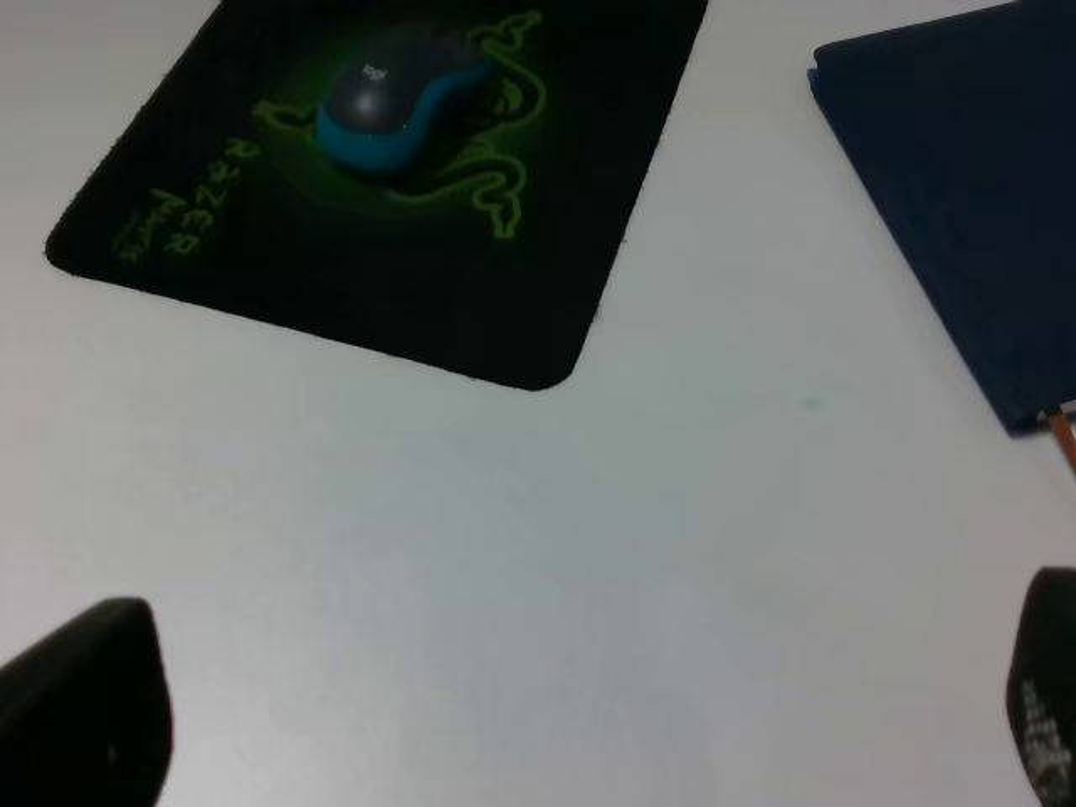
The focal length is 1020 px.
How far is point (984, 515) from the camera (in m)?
0.375
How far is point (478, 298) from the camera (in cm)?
43.3
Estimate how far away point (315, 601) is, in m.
0.368
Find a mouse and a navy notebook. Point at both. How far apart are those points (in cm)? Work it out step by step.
Mouse: pixel (397, 83), depth ≈ 45.2 cm
Navy notebook: pixel (950, 113), depth ≈ 46.0 cm
Offset across the image ≈ 24.7 cm
Depth offset = 46.0 - 45.2 = 0.8 cm
Distance = √(offset across the image² + depth offset²) = √(24.7² + 0.8²) = 24.7 cm
